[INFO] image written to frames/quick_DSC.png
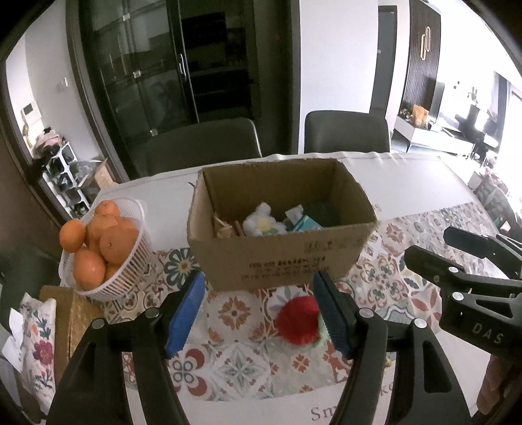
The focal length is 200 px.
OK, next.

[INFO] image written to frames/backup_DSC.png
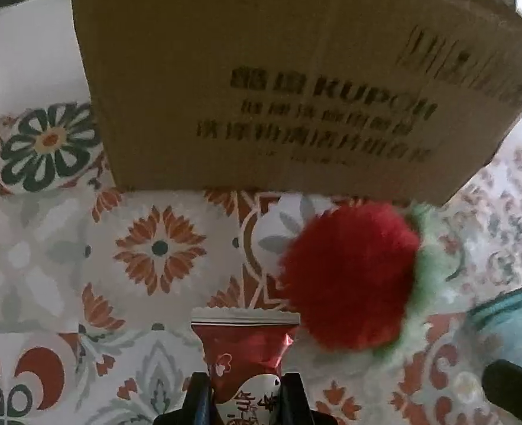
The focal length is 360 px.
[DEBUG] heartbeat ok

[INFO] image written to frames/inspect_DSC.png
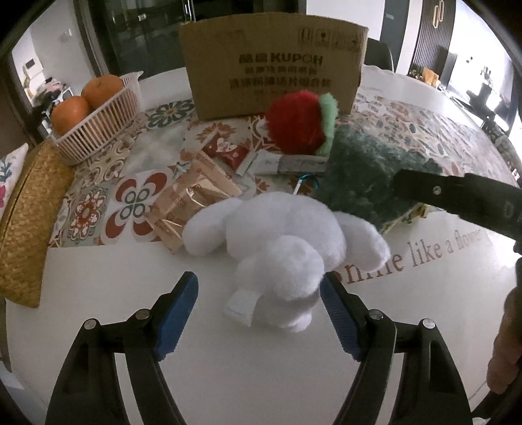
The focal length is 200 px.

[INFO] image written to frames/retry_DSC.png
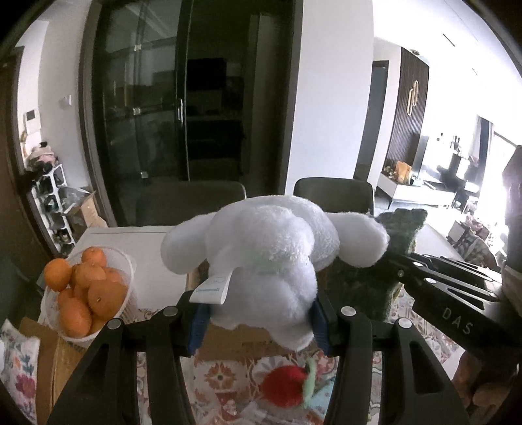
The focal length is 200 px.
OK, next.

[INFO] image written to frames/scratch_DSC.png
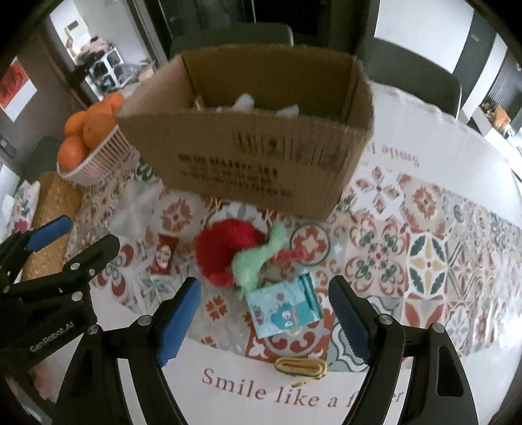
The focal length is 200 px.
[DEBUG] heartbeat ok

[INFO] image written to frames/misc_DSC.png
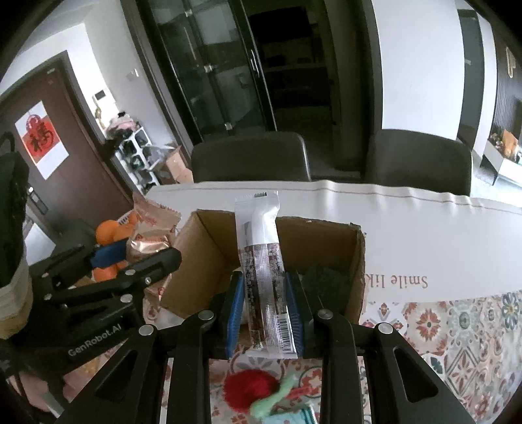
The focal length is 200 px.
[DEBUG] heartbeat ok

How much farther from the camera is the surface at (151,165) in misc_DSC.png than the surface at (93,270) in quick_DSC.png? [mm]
1273
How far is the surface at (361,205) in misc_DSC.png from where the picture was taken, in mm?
416
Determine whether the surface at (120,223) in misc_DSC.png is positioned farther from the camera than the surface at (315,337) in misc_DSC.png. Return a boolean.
true
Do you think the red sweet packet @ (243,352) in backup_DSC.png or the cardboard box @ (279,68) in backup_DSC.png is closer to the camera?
red sweet packet
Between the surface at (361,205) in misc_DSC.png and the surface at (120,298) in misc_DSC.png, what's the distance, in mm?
455
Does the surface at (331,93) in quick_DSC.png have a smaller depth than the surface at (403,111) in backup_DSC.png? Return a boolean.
false
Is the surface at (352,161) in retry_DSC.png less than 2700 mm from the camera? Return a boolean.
true
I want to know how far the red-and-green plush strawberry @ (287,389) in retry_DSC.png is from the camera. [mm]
207
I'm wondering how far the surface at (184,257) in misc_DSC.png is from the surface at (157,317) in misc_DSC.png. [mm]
195
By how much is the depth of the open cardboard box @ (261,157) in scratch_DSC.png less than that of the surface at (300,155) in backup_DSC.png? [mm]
53
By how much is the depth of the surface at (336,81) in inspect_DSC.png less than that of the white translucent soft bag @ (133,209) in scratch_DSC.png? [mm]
72
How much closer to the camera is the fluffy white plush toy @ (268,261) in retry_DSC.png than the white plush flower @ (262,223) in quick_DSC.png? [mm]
245
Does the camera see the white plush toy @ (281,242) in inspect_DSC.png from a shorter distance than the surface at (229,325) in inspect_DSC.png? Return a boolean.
true
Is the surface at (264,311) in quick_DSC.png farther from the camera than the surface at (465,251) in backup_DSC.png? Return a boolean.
true
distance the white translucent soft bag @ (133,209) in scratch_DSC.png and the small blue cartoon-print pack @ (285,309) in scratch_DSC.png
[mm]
272
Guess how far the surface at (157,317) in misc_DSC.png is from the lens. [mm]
345
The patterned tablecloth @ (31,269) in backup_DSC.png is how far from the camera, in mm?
189
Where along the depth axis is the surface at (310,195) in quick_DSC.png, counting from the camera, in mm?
360
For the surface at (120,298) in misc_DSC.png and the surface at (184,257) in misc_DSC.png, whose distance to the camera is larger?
surface at (184,257) in misc_DSC.png
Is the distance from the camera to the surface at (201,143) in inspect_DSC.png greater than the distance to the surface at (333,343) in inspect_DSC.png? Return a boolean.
true
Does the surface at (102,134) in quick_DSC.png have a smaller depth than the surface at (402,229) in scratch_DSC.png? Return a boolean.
false
